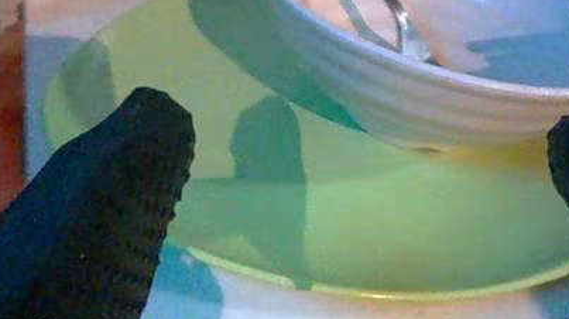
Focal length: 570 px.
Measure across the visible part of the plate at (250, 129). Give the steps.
True span ≈ 18.9 cm
Edges: (93, 38), (521, 287)
Apparent span = √((521 − 93)² + (287 − 38)²) = 495 px
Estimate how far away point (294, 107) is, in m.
0.237
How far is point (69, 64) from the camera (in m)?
0.215
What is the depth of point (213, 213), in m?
0.184
